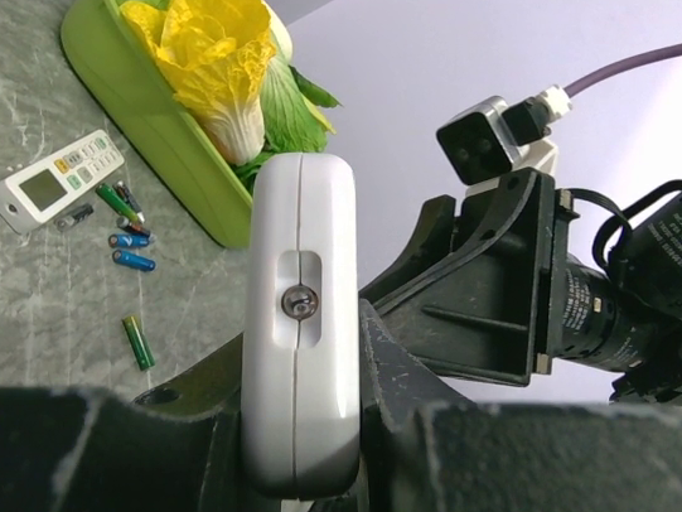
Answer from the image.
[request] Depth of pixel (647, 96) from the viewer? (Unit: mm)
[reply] About 785 mm.
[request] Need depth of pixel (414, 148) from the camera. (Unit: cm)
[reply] Its depth is about 84.8 cm.
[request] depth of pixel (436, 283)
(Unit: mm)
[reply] 210 mm.
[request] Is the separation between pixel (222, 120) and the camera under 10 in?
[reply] no
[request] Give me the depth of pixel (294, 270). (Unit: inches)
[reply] About 3.1 in.
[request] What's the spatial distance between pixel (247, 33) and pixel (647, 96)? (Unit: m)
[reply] I'd say 0.672 m.
